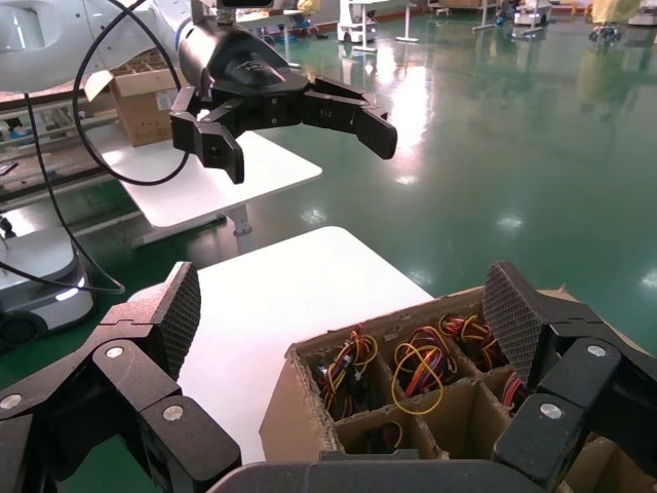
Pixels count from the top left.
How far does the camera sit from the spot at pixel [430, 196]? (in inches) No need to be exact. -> 99 in
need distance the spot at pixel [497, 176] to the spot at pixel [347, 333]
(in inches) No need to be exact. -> 96 in
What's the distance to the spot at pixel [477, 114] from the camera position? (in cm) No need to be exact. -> 355 cm
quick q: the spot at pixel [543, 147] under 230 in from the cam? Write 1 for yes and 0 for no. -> 1
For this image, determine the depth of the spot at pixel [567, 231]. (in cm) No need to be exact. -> 217 cm
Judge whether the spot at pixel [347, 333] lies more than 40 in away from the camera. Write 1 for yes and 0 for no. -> 0
